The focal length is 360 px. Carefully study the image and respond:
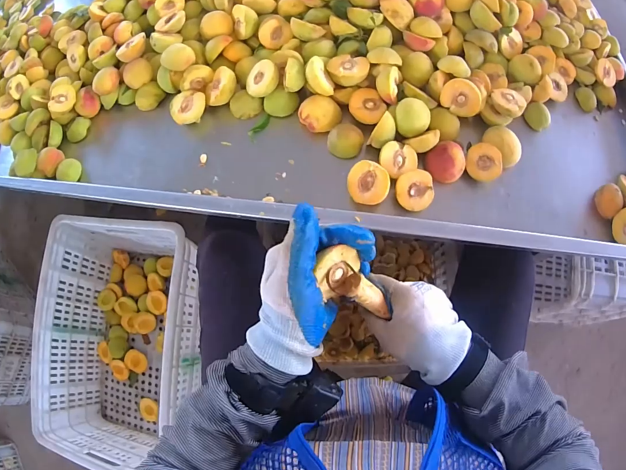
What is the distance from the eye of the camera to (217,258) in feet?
1.56

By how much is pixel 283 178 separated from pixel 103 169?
31.9 cm

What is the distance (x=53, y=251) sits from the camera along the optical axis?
0.64m

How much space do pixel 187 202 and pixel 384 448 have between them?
0.38 meters

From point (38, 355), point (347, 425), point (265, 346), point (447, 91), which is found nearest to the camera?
point (265, 346)

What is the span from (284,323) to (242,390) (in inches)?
2.95

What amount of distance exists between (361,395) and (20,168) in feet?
2.28

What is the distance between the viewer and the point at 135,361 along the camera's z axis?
30.61 inches

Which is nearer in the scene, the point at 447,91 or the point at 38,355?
the point at 447,91

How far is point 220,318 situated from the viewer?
1.497 feet

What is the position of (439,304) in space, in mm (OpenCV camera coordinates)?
(125, 69, 331)

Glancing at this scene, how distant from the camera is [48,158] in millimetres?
502

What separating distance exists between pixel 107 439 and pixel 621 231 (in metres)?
1.14

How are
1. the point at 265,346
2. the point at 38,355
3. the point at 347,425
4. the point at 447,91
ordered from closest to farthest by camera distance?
the point at 265,346 → the point at 347,425 → the point at 447,91 → the point at 38,355

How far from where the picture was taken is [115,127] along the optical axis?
0.56m

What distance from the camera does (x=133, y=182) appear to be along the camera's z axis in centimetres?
51.4

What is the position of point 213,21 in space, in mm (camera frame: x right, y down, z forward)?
(-173, -370, 518)

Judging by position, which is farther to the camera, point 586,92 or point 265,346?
point 586,92

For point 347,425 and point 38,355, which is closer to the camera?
point 347,425

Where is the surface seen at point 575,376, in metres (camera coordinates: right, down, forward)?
(0.776, 0.425, 0.770)

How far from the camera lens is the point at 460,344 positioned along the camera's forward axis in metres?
0.30

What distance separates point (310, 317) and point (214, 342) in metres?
0.23

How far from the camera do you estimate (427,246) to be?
71.5 centimetres
